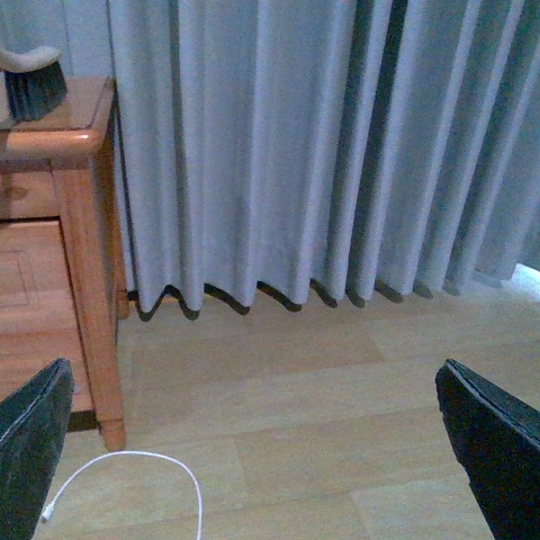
Q1. How far in the gripper's pointing direction does the brush at (x=14, y=68) lie beyond the fingertips? In inches, please. No need to be exact. Digits only.
A1. 16

Q2. If the end effector should aim straight at the brush at (x=14, y=68), what in-plane move is needed? In inches, please. No need to be exact.
A2. 8 left, then 1 up

